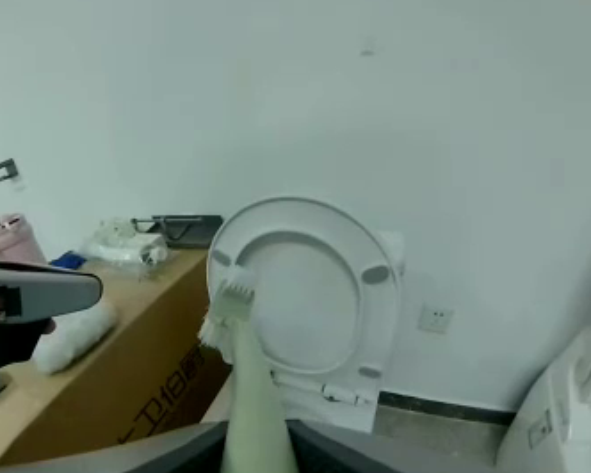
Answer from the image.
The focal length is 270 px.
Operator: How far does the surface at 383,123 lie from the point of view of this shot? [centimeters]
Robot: It's roughly 54.9 cm from the lens.
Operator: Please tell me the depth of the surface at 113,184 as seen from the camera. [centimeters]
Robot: I'd estimate 84.8 cm.
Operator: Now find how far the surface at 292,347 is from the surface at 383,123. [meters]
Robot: It comes to 0.497 m.
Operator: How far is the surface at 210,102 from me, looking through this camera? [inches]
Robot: 25.0 in from the camera.
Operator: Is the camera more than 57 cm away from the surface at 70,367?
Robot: No
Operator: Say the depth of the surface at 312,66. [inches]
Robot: The depth is 21.4 in.
